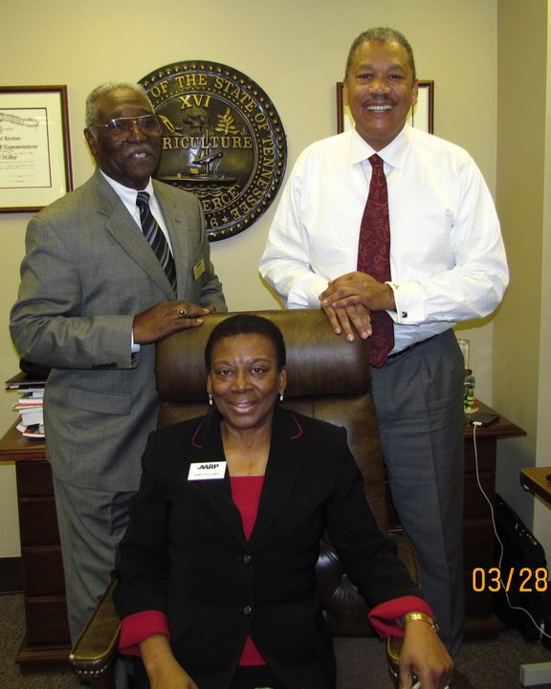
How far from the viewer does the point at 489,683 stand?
7.49ft

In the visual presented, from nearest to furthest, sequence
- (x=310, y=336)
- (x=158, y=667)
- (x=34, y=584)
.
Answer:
(x=158, y=667) < (x=310, y=336) < (x=34, y=584)

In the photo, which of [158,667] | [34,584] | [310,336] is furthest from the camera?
[34,584]

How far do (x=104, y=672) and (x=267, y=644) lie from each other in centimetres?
34

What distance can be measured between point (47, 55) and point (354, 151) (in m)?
1.46

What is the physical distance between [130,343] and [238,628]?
76cm

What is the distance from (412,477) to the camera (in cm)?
189

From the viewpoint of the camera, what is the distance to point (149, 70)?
2.67m

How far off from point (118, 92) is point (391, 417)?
1198 millimetres

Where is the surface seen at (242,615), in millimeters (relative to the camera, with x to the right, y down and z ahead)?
(-71, 587, 1436)

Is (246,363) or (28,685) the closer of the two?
(246,363)

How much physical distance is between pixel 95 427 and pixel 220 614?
665 millimetres

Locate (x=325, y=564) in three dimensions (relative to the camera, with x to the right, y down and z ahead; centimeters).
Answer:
(13, 57, 171)

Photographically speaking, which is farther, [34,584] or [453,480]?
[34,584]

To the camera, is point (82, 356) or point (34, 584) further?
point (34, 584)

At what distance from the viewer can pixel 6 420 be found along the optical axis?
9.41ft

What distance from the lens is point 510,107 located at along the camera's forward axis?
8.84 feet

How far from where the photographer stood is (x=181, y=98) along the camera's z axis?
268cm

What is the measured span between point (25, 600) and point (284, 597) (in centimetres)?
136

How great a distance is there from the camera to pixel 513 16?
2623 mm

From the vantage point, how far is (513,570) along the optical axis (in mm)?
2510

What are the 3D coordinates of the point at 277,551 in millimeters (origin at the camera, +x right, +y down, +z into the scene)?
(5, 456, 1460)

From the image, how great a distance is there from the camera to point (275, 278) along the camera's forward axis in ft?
6.64
